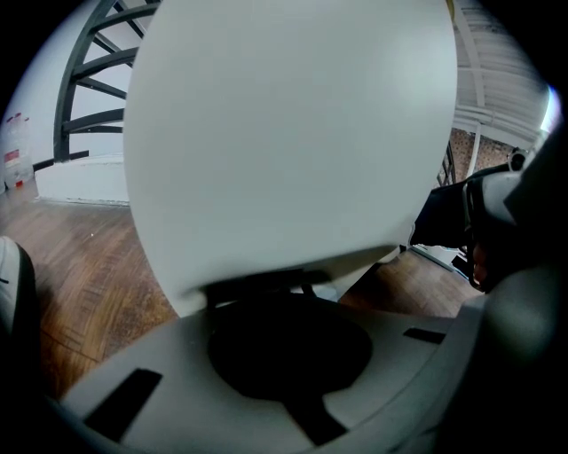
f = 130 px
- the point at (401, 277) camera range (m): 0.254
